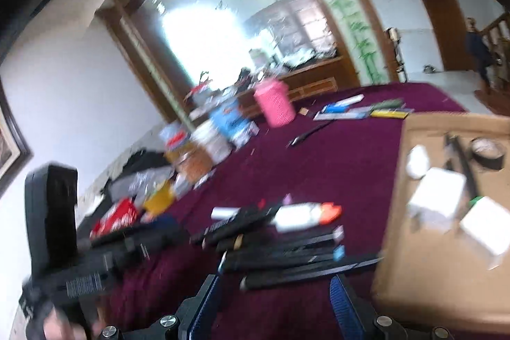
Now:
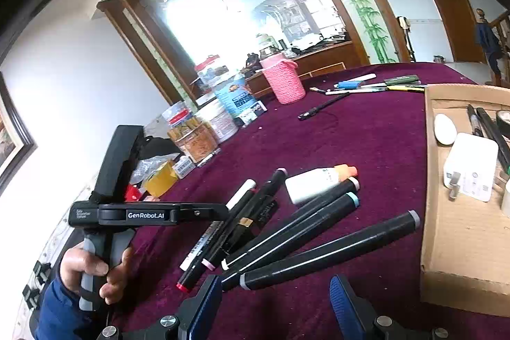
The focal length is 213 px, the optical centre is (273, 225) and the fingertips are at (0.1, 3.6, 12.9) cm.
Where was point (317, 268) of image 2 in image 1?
[301, 285]
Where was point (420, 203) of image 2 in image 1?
[387, 236]
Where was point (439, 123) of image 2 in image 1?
[413, 158]
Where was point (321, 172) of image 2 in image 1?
[304, 206]
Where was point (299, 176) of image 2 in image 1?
[284, 208]
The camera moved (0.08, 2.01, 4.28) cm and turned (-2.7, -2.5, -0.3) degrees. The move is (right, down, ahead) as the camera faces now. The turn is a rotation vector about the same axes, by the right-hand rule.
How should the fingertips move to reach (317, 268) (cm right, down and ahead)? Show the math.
Same point in image 1: (301, 285)
Lens distortion: too large to triangulate
Depth by eye ≈ 14.5 cm
Right of the camera = (x - centre x) * depth / focal length = (317 - 273) * 14.5 / 213 = 3.0 cm
Down from the camera = (y - centre y) * depth / focal length = (268 - 225) * 14.5 / 213 = 2.9 cm
From the fingertips = (right, down, depth) - fingertips = (3.0, 2.9, 14.5) - (0.1, 3.6, 12.9) = (2.9, -0.7, 1.6) cm
Between the fingers? no
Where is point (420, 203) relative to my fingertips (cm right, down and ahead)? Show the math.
Same point in image 1: (387, 236)
Lens distortion: too large to triangulate
Depth by eye ≈ 14.6 cm
Right of the camera ≈ 12.3 cm
Down from the camera ≈ -1.8 cm
From the fingertips = (right, down, depth) - fingertips = (12.3, -1.8, 14.6) - (0.1, 3.6, 12.9) = (12.2, -5.4, 1.7) cm
Between the fingers? no
